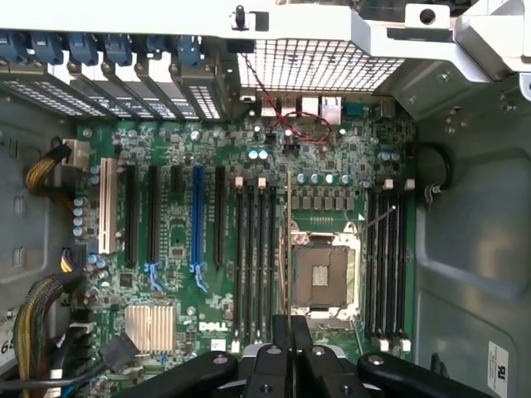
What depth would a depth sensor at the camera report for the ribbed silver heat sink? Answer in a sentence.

It's roughly 303 millimetres from the lens.

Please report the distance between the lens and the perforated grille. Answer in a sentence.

I'd estimate 225 millimetres.

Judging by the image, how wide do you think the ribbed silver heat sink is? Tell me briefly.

roughly 45 millimetres

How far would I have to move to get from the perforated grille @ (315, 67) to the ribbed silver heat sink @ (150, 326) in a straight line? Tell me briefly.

About 265 millimetres, straight-line.

